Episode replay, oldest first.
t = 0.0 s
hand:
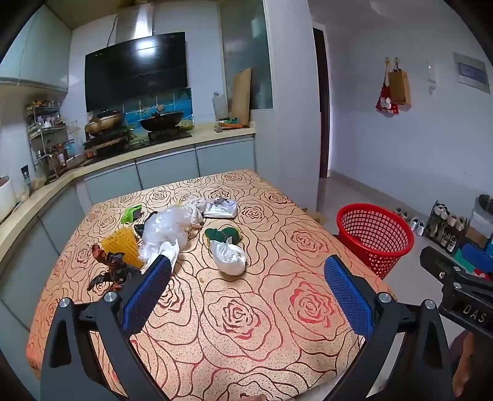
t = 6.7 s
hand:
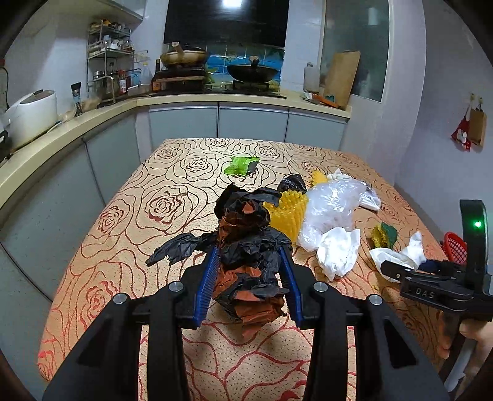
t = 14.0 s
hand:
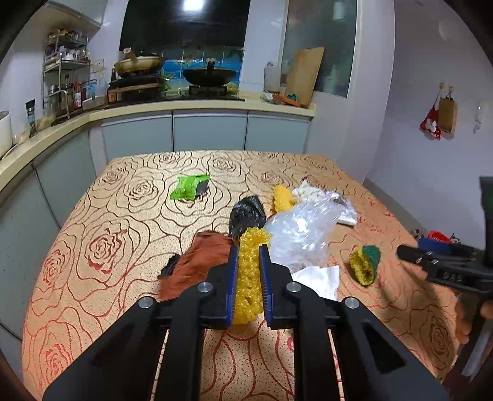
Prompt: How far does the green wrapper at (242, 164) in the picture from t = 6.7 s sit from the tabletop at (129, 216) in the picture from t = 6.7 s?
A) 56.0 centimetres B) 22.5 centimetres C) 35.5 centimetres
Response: B

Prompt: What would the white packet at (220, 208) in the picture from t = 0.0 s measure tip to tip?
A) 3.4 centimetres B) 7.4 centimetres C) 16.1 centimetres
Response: B

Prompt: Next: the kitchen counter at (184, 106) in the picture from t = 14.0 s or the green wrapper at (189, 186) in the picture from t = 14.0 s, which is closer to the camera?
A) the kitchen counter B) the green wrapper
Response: B

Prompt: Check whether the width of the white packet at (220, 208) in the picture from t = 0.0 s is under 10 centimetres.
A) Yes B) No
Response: A

